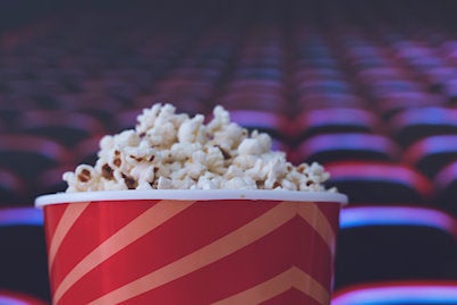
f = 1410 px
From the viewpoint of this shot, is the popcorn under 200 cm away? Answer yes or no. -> Yes.
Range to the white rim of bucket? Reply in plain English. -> Depth: 79.9 cm.
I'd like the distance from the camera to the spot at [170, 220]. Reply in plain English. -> Depth: 80.1 cm.
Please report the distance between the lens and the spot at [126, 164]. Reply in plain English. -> I'd estimate 82.1 cm.
